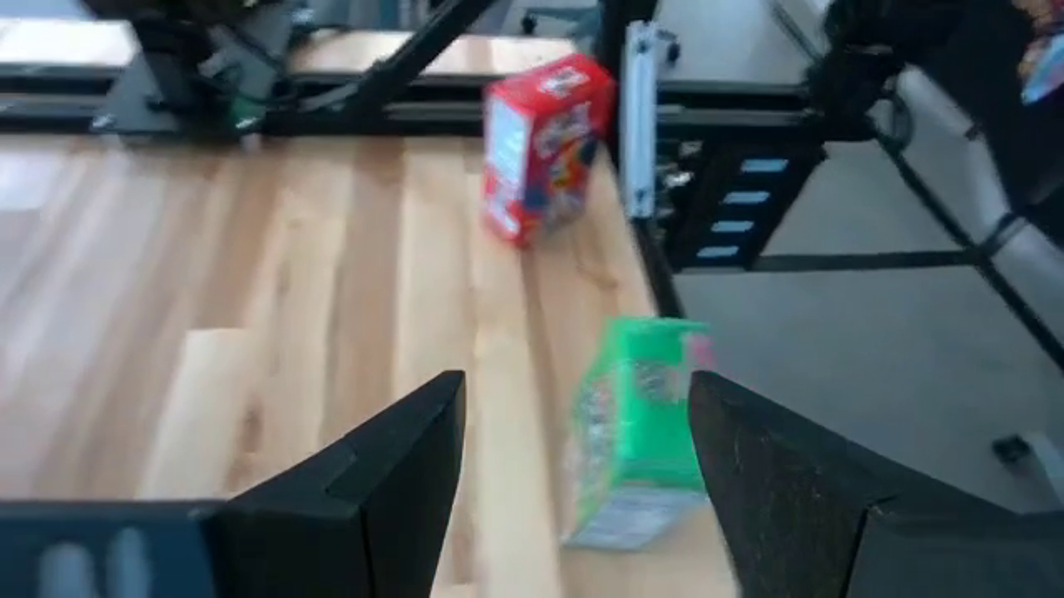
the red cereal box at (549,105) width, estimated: 81 millimetres
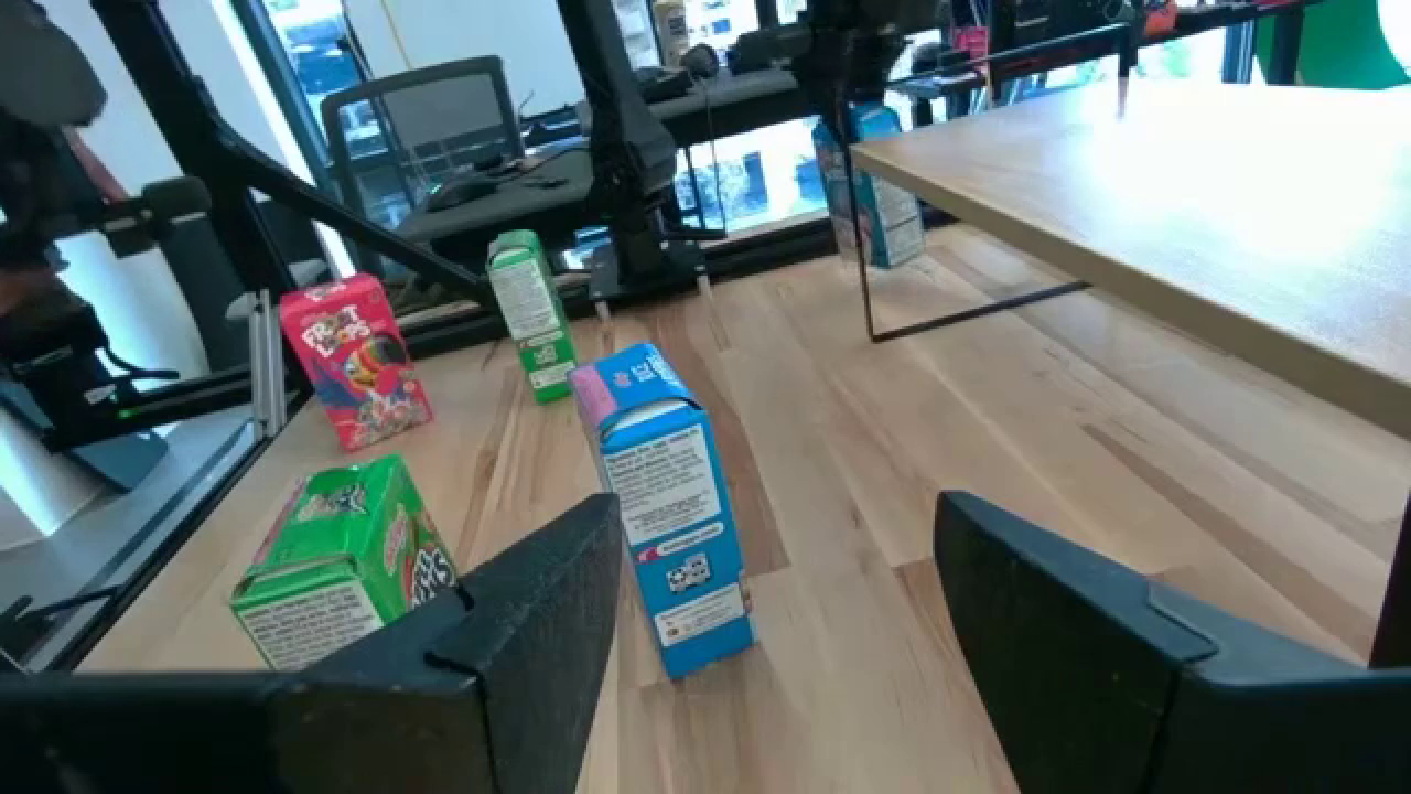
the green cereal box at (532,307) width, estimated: 44 millimetres
